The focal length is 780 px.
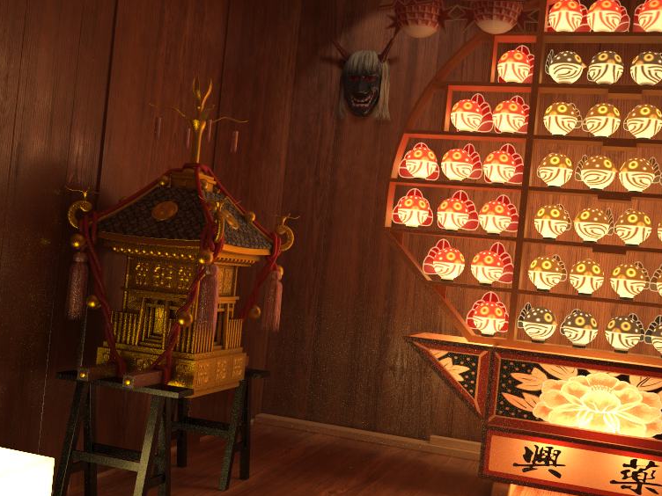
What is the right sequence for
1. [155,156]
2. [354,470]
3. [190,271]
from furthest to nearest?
[354,470] → [155,156] → [190,271]

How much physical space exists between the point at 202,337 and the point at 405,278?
1810mm

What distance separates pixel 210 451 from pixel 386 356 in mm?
1081

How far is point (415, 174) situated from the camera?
137 inches

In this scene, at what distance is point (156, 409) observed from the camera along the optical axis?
2444mm

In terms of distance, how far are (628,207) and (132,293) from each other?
2.39 m

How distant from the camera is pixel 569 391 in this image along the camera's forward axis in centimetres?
306

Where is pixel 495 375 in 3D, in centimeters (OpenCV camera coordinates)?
(67, 52, 316)

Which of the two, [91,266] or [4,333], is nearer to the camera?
[4,333]

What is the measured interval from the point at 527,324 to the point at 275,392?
1.62 metres

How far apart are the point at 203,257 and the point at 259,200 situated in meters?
1.65

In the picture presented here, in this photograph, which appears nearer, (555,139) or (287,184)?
(555,139)

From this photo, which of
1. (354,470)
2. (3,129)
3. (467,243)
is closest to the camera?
(3,129)

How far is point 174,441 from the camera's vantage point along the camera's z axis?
347 centimetres

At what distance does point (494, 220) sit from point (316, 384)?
1.47 meters

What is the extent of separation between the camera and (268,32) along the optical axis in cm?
400

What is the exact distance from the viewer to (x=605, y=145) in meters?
3.19

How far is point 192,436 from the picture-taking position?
3.60m

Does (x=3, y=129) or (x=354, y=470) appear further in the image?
(x=354, y=470)

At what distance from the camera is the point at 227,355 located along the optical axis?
9.15 feet

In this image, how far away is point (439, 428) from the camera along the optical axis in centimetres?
398

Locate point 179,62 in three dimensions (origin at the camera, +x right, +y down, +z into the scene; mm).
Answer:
(-625, -763, 3254)

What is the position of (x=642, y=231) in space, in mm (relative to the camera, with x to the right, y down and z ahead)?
(1263, -66, 3116)
